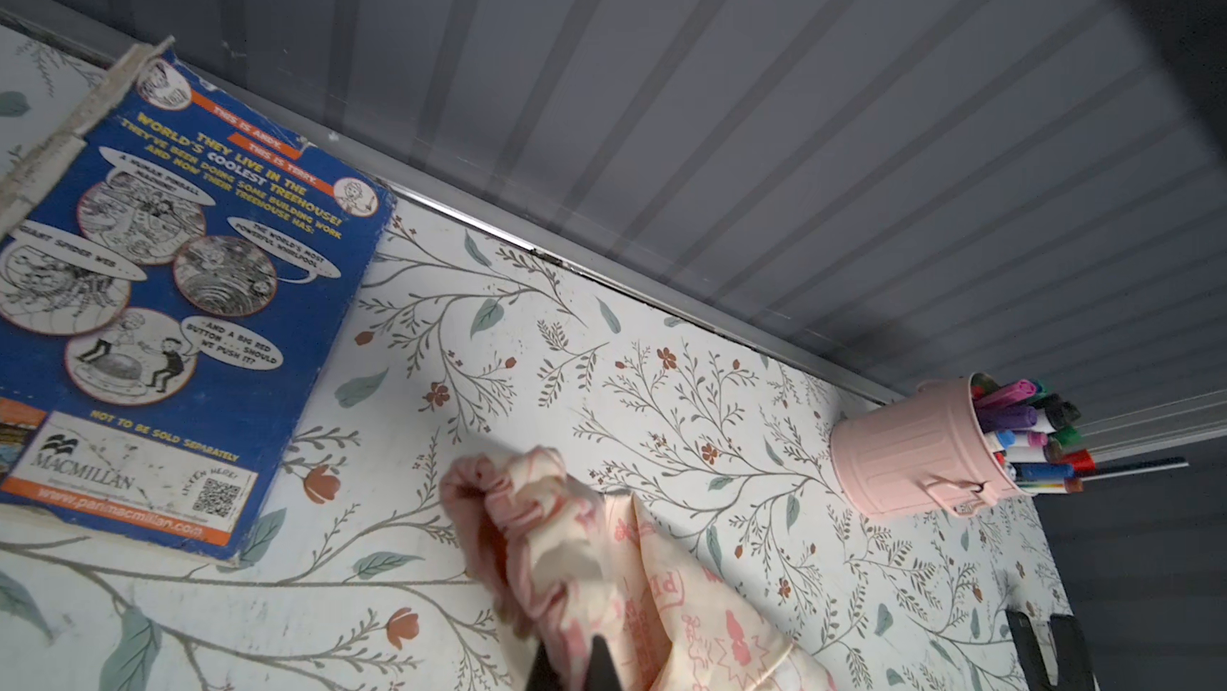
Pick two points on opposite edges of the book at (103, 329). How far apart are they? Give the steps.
Actual size ≈ 19.2 cm
Opposite edges: (26, 503), (212, 85)
Size in the image = √((212 − 26)² + (503 − 85)²) = 458 px
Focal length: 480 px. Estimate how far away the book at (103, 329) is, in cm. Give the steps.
Depth = focal length × actual size ÷ size in the image = 480 × 19.2 ÷ 458 = 20.1 cm
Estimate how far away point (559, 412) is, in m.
0.311
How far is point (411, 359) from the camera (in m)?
0.274
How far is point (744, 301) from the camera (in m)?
0.458
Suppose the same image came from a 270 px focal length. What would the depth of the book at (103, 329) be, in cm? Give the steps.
Depth = focal length × actual size ÷ size in the image = 270 × 19.2 ÷ 458 = 11.3 cm
